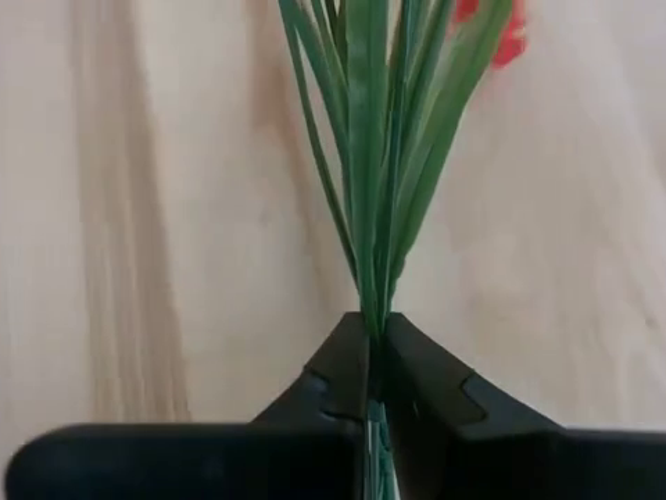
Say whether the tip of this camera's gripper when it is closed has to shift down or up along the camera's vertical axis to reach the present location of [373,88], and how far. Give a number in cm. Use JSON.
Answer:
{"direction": "up", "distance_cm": 6.0}

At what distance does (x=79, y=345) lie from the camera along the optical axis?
130mm

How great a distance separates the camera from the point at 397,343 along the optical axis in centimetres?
8.6

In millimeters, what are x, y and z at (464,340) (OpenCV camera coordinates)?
(44, 31, 150)

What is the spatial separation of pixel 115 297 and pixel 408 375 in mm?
98

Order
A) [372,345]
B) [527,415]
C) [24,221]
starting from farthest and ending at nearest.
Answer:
1. [24,221]
2. [372,345]
3. [527,415]

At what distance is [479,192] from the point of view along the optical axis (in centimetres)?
16.2

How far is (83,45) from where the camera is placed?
0.485 feet

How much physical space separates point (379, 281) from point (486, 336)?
0.063 m

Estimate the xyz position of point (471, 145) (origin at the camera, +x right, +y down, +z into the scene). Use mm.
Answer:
(52, -39, 166)

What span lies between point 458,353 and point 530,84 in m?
0.111

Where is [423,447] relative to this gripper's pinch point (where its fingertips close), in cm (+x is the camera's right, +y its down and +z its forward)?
(0.3, 1.2, -3.9)

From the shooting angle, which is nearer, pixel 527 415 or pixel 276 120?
pixel 527 415

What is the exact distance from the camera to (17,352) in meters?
0.127

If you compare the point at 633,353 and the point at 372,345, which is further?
the point at 633,353

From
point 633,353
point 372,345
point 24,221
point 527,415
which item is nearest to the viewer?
point 527,415

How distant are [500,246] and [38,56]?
168 millimetres

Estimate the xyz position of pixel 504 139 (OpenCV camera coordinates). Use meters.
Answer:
(0.065, -0.042, 0.169)

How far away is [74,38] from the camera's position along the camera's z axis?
0.148 m

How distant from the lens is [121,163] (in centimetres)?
14.2

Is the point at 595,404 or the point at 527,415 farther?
the point at 595,404

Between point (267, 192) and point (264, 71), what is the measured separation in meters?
0.045

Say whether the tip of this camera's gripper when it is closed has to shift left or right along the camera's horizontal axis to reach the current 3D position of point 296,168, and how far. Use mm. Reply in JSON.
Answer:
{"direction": "left", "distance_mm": 24}

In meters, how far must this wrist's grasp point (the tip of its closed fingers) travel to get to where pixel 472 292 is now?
0.058

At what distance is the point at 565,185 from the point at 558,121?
27mm

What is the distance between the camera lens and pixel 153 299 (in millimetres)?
136

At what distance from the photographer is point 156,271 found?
0.452ft
